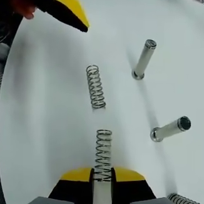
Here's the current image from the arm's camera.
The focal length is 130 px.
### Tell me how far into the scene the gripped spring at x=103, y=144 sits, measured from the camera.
138 millimeters

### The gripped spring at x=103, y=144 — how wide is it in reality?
16 millimeters

